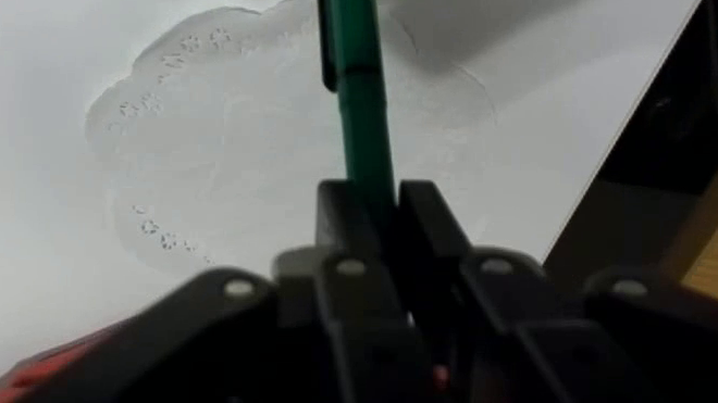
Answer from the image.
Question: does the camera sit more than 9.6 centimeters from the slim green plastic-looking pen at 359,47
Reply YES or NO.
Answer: YES

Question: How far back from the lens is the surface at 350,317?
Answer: around 11.2 centimeters

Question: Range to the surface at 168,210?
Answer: around 51.2 centimeters

